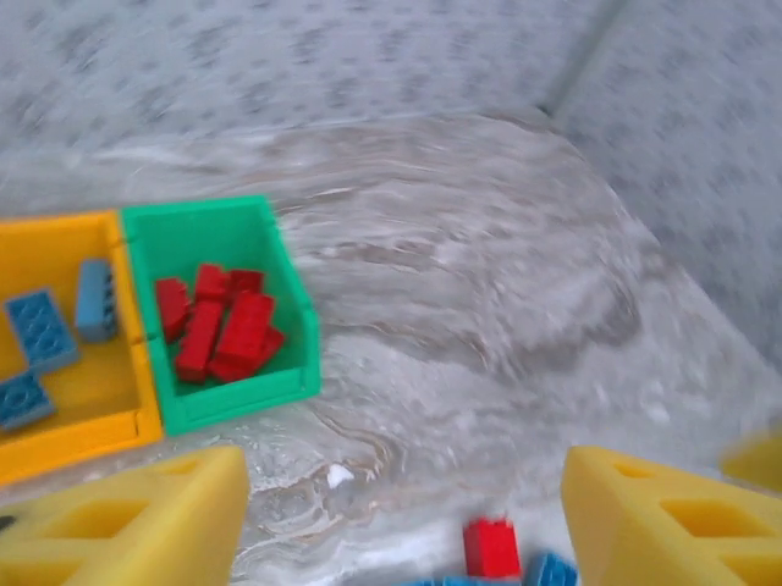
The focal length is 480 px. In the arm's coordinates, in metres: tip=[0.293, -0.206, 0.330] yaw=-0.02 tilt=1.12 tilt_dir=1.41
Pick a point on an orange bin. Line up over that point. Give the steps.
Orange bin: pixel (73, 430)
Going straight down, the gripper lands: below the picture
Error right in the picture ≈ -0.153 m
Error up in the picture ≈ 0.090 m
Picture right, in the arm's axes = (cos(yaw), sin(yaw)) = (cos(-0.02), sin(-0.02)) = (1.000, -0.020)
Picture up, in the arm's axes = (-sin(yaw), cos(yaw)) = (0.020, 1.000)
Move = error right · picture right + error up · picture up = -0.153 · (1.000, -0.020) + 0.090 · (0.020, 1.000) = (-0.151, 0.093) m
Target = tip + move = (0.293, -0.206) + (-0.151, 0.093) = (0.142, -0.113) m
Length of the move = √((-0.151)² + 0.093²) = 0.177 m
Lined up already (within 0.02 m)? 0.177 ≥ 0.02, so no
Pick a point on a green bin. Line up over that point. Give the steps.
Green bin: pixel (238, 397)
Going straight down, the gripper lands: below the picture
Error right in the picture ≈ -0.054 m
Error up in the picture ≈ 0.131 m
Picture right, in the arm's axes = (cos(yaw), sin(yaw)) = (cos(-0.02), sin(-0.02)) = (1.000, -0.020)
Picture up, in the arm's axes = (-sin(yaw), cos(yaw)) = (0.020, 1.000)
Move = error right · picture right + error up · picture up = -0.054 · (1.000, -0.020) + 0.131 · (0.020, 1.000) = (-0.051, 0.132) m
Target = tip + move = (0.293, -0.206) + (-0.051, 0.132) = (0.242, -0.074) m
Length of the move = √((-0.051)² + 0.132²) = 0.142 m
Lined up already (within 0.02 m)? 0.142 ≥ 0.02, so no
